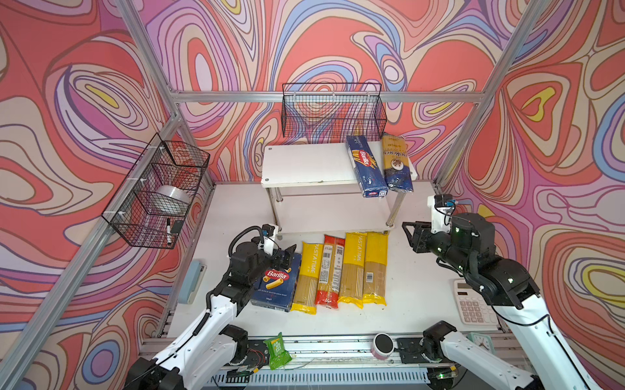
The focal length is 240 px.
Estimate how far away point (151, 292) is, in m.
0.816
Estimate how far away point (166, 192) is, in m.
0.747
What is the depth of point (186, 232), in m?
1.041
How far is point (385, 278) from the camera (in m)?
0.911
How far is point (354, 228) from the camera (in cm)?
97.9
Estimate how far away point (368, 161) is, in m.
0.756
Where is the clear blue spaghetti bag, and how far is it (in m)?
(397, 173), 0.737 m
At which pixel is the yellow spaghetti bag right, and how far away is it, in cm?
(376, 253), 97.1 cm
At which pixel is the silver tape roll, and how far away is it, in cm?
(171, 199), 70.7 cm
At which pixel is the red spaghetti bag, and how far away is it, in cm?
(327, 292), 83.9 cm
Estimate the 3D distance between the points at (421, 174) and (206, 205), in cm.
112.2
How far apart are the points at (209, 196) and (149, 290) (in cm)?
54.0
